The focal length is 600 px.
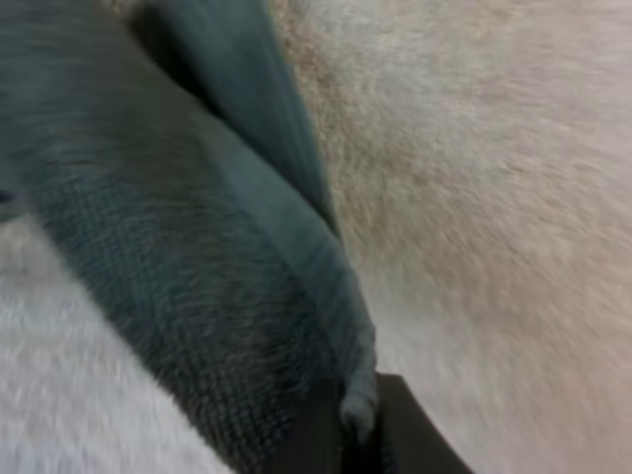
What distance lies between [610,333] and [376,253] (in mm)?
117

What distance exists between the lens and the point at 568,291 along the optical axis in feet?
0.925

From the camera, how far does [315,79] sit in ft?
0.874

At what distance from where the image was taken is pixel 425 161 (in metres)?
0.272

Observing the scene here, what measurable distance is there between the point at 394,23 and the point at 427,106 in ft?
0.126

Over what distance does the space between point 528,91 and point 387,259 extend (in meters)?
0.097

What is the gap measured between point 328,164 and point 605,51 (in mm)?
131

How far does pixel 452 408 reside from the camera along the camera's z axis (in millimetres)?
286

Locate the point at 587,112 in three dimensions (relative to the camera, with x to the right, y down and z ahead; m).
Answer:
(0.121, -0.055, 0.271)

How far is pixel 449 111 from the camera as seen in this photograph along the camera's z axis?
0.884 ft

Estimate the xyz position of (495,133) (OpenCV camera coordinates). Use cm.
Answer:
(8.0, -4.6, 27.1)

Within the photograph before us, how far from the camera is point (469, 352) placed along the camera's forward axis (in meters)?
0.284

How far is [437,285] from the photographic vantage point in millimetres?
280

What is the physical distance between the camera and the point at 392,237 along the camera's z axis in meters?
0.277

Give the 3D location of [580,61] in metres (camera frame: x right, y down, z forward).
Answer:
(0.116, -0.077, 0.268)

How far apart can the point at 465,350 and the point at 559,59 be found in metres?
0.137

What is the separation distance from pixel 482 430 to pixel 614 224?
114 mm

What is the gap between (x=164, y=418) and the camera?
0.937 feet
